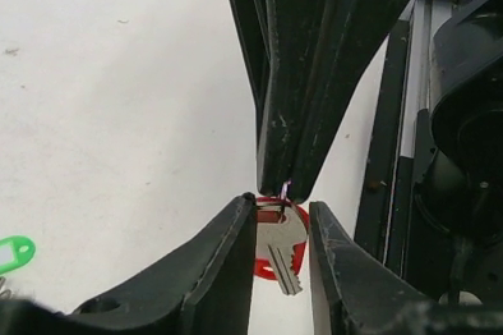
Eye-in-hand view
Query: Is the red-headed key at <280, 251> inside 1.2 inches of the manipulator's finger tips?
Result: yes
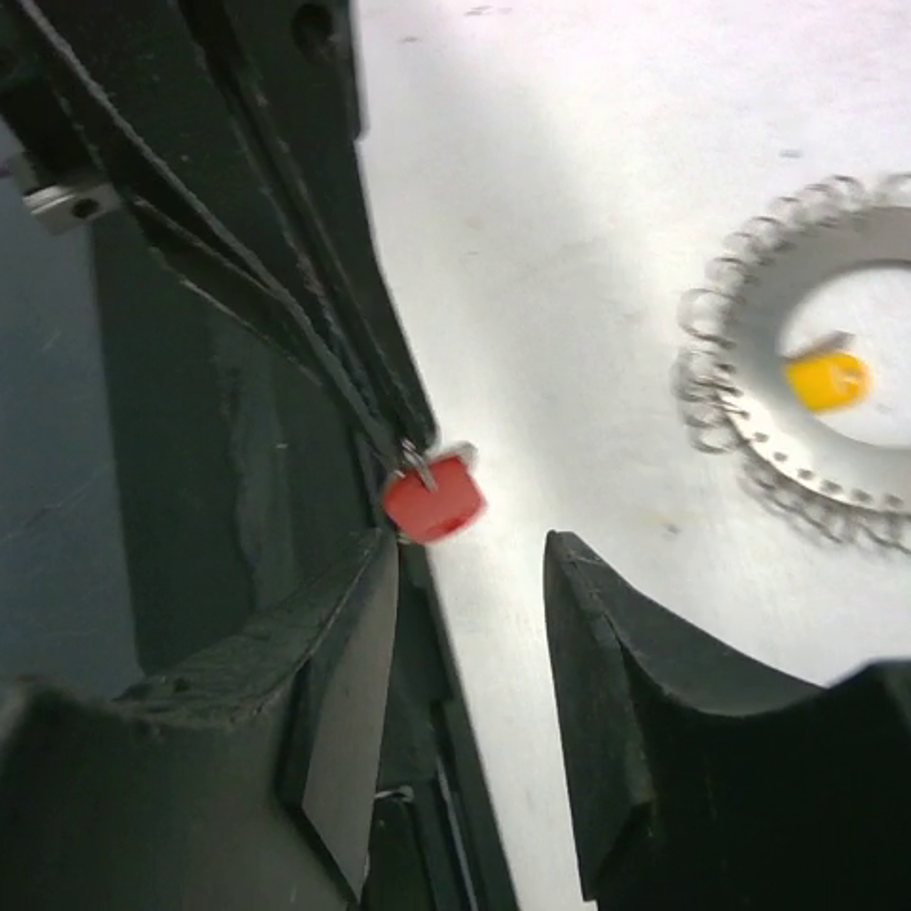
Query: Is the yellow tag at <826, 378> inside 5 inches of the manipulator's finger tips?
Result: no
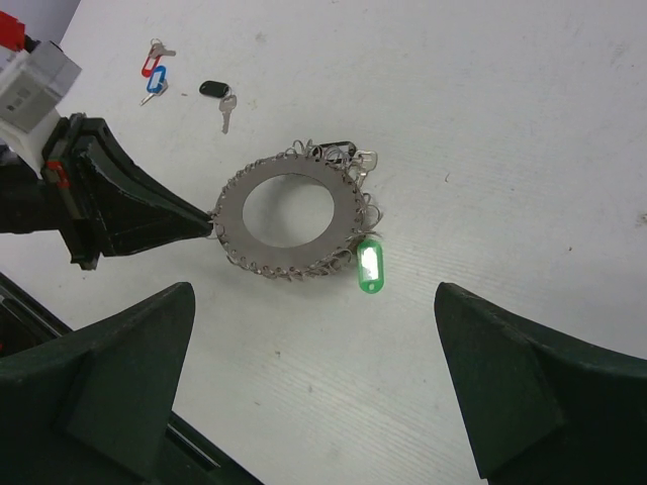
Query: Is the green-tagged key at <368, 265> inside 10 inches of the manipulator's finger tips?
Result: yes
